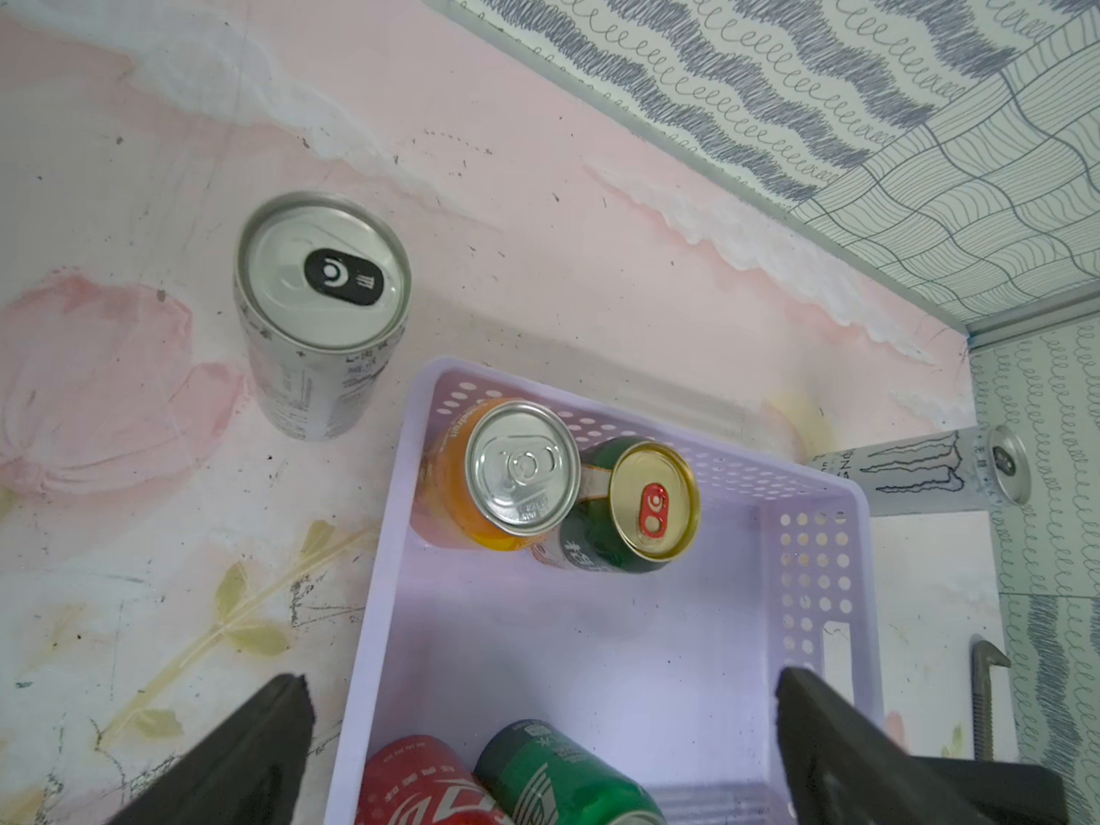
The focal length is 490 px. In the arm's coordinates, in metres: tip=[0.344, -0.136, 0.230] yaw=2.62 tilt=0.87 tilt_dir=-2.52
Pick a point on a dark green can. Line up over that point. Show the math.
Dark green can: pixel (631, 523)
Where the gripper would land: (378, 627)
Gap right in the image ≈ 0.095 m
Gap up in the image ≈ 0.046 m
Image right, in the arm's axes = (cos(yaw), sin(yaw)) = (cos(2.62), sin(2.62)) = (-0.867, 0.498)
Image up, in the arm's axes = (-sin(yaw), cos(yaw)) = (-0.498, -0.867)
Move = gap right · image right + gap up · image up = 0.095 · (-0.867, 0.498) + 0.046 · (-0.498, -0.867) = (-0.105, 0.007) m
New position = tip + move = (0.344, -0.136) + (-0.105, 0.007) = (0.239, -0.129) m
Length of the move = √((-0.105)² + 0.007²) = 0.105 m
Already lined up (within 0.02 m)? 0.105 ≥ 0.02, so no
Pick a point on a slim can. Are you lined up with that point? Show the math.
Slim can: pixel (964, 469)
Where the gripper would land: (378, 627)
Gap right in the image ≈ 0.371 m
Gap up in the image ≈ 0.092 m
Image right, in the arm's axes = (cos(yaw), sin(yaw)) = (cos(2.62), sin(2.62)) = (-0.867, 0.498)
Image up, in the arm's axes = (-sin(yaw), cos(yaw)) = (-0.498, -0.867)
Move = gap right · image right + gap up · image up = 0.371 · (-0.867, 0.498) + 0.092 · (-0.498, -0.867) = (-0.367, 0.105) m
New position = tip + move = (0.344, -0.136) + (-0.367, 0.105) = (-0.023, -0.031) m
Length of the move = √((-0.367)² + 0.105²) = 0.382 m
Lined up (within 0.02 m)? 0.382 ≥ 0.02, so no
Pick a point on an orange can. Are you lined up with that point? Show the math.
Orange can: pixel (500, 469)
Where the gripper would land: (378, 627)
Gap right in the image ≈ 0.027 m
Gap up in the image ≈ 0.064 m
Image right, in the arm's axes = (cos(yaw), sin(yaw)) = (cos(2.62), sin(2.62)) = (-0.867, 0.498)
Image up, in the arm's axes = (-sin(yaw), cos(yaw)) = (-0.498, -0.867)
Move = gap right · image right + gap up · image up = 0.027 · (-0.867, 0.498) + 0.064 · (-0.498, -0.867) = (-0.055, -0.042) m
New position = tip + move = (0.344, -0.136) + (-0.055, -0.042) = (0.289, -0.178) m
Length of the move = √((-0.055)² + (-0.042)²) = 0.069 m
Lined up (within 0.02 m)? 0.069 ≥ 0.02, so no
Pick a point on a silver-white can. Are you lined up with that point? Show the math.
Silver-white can: pixel (321, 285)
Where the gripper would land: (378, 627)
Gap right in the image ≈ -0.049 m
Gap up in the image ≈ 0.108 m
Image right, in the arm's axes = (cos(yaw), sin(yaw)) = (cos(2.62), sin(2.62)) = (-0.867, 0.498)
Image up, in the arm's axes = (-sin(yaw), cos(yaw)) = (-0.498, -0.867)
Move = gap right · image right + gap up · image up = -0.049 · (-0.867, 0.498) + 0.108 · (-0.498, -0.867) = (-0.011, -0.118) m
New position = tip + move = (0.344, -0.136) + (-0.011, -0.118) = (0.333, -0.254) m
Length of the move = √((-0.011)² + (-0.118)²) = 0.119 m
Lined up (within 0.02 m)? 0.119 ≥ 0.02, so no
